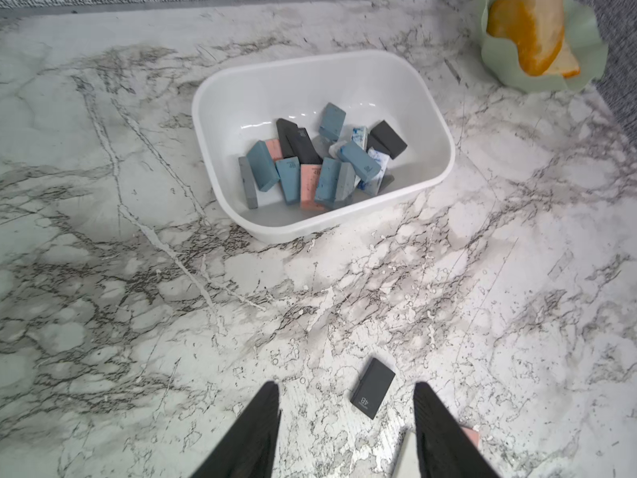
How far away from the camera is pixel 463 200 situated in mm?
328

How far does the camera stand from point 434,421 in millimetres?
71

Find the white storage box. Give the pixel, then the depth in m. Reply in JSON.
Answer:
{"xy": [302, 87], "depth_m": 0.298}

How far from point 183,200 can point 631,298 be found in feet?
1.865

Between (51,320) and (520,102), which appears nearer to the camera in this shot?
(51,320)

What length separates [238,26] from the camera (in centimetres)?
35.6

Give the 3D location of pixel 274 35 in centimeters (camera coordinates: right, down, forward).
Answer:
(-5.6, -24.9, 36.1)

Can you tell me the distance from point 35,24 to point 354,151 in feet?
1.187

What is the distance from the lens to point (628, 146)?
0.408m

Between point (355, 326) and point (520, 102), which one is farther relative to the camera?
point (520, 102)

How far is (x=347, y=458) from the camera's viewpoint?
0.765 ft

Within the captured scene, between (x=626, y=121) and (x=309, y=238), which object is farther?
(x=626, y=121)

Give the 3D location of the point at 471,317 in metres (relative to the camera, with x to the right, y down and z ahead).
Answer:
(0.172, 0.083, 0.286)

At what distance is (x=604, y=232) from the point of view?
0.348 meters

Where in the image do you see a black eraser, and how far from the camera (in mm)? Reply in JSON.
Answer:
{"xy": [373, 387], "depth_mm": 245}

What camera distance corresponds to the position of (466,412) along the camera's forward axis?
0.257 metres

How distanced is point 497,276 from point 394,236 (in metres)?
0.136

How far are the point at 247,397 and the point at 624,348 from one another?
0.450 m

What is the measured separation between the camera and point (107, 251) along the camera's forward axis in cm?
25.9
